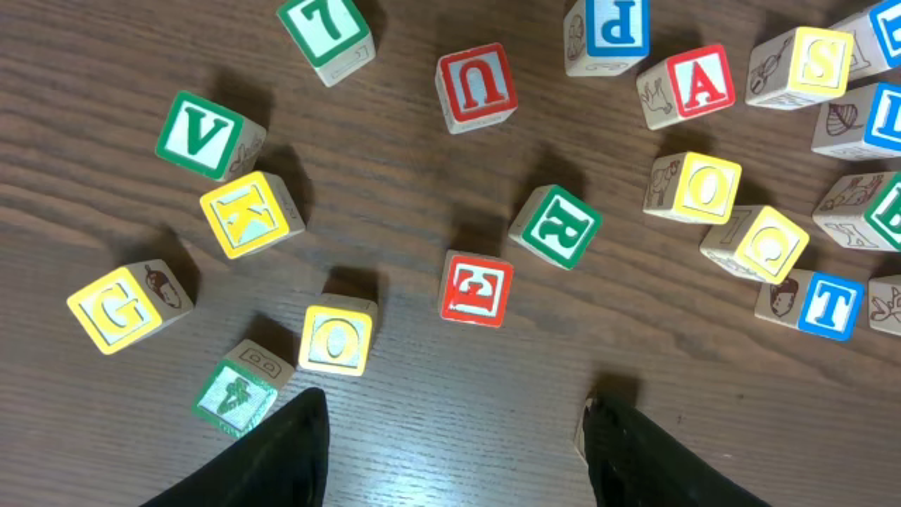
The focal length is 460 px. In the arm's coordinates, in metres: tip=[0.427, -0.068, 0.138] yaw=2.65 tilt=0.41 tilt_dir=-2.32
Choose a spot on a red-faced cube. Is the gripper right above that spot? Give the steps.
Red-faced cube: pixel (473, 78)
Going straight down, the gripper lands at: (420, 303)
Offset right in the image ≈ 0.021 m
Offset up in the image ≈ 0.105 m
Image right, in the arm's axes = (cos(yaw), sin(yaw)) = (cos(2.65), sin(2.65)) = (-0.882, 0.472)
Image up, in the arm's axes = (-sin(yaw), cos(yaw)) = (-0.472, -0.882)
Move = offset right * image right + offset up * image up = 0.021 * (-0.882, 0.472) + 0.105 * (-0.472, -0.882) = (-0.068, -0.083) m
Goal = tip + move = (0.427, -0.068) + (-0.068, -0.083) = (0.359, -0.151) m
Length of the move = sqrt((-0.068)^2 + (-0.083)^2) = 0.107 m
Lined up (within 0.02 m)? 0.107 >= 0.02, so no
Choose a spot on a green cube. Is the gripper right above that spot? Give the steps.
Green cube: pixel (555, 226)
Going straight down, the gripper lands at: (420, 303)
Offset right in the image ≈ 0.060 m
Offset up in the image ≈ 0.041 m
Image right, in the arm's axes = (cos(yaw), sin(yaw)) = (cos(2.65), sin(2.65)) = (-0.882, 0.472)
Image up, in the arm's axes = (-sin(yaw), cos(yaw)) = (-0.472, -0.882)
Move = offset right * image right + offset up * image up = 0.060 * (-0.882, 0.472) + 0.041 * (-0.472, -0.882) = (-0.072, -0.008) m
Goal = tip + move = (0.427, -0.068) + (-0.072, -0.008) = (0.355, -0.076) m
Length of the move = sqrt((-0.072)^2 + (-0.008)^2) = 0.072 m
Lined up (within 0.02 m)? 0.072 >= 0.02, so no
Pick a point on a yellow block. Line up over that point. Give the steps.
Yellow block: pixel (110, 304)
Going straight down, the gripper lands at: (420, 303)
Offset right in the image ≈ -0.136 m
Offset up in the image ≈ 0.004 m
Image right, in the arm's axes = (cos(yaw), sin(yaw)) = (cos(2.65), sin(2.65)) = (-0.882, 0.472)
Image up, in the arm's axes = (-sin(yaw), cos(yaw)) = (-0.472, -0.882)
Move = offset right * image right + offset up * image up = -0.136 * (-0.882, 0.472) + 0.004 * (-0.472, -0.882) = (0.118, -0.068) m
Goal = tip + move = (0.427, -0.068) + (0.118, -0.068) = (0.545, -0.136) m
Length of the move = sqrt(0.118^2 + (-0.068)^2) = 0.136 m
Lined up before the move (within 0.02 m)? 0.136 >= 0.02, so no
